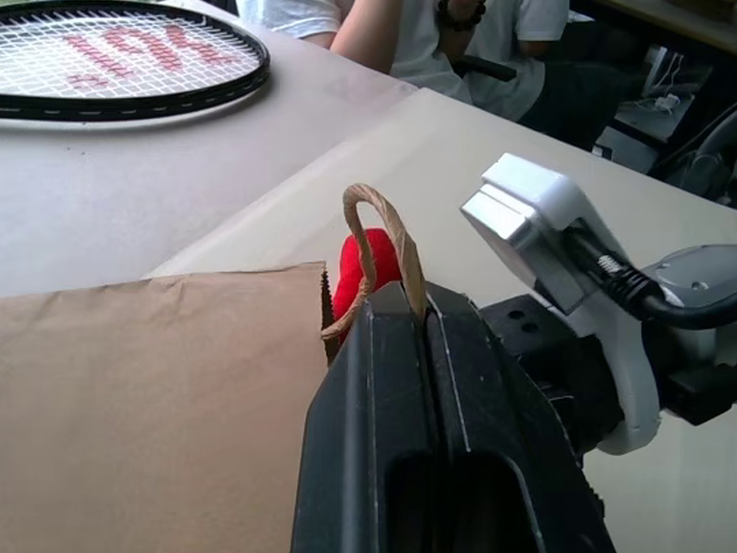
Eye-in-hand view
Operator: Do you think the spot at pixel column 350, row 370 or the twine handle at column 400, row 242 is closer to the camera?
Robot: The spot at pixel column 350, row 370.
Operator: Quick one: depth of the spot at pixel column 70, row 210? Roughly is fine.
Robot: 0.33 meters.
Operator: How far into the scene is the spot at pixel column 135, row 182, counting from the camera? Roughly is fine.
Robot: 0.37 meters.
